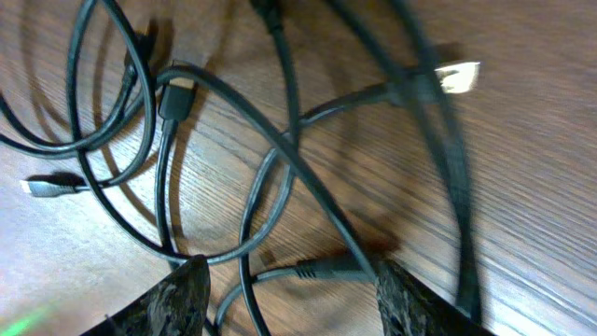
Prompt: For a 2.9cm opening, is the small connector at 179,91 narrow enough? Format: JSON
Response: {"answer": true}

